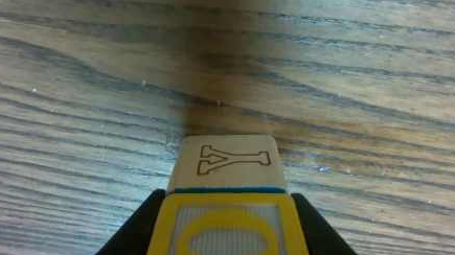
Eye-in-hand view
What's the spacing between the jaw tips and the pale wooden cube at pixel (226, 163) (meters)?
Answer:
The distance separating the pale wooden cube at pixel (226, 163) from the fingertips is 0.015 meters.
